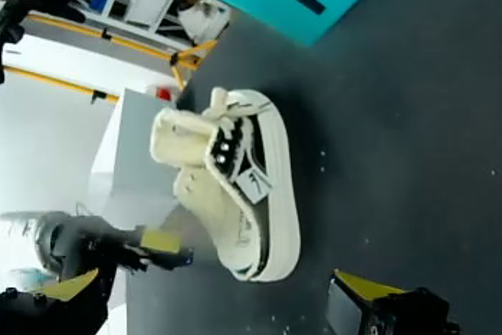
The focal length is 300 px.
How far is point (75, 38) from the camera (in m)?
1.986
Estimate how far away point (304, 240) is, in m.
0.301
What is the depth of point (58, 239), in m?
0.347
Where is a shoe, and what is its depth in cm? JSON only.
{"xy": [238, 138], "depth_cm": 31.5}
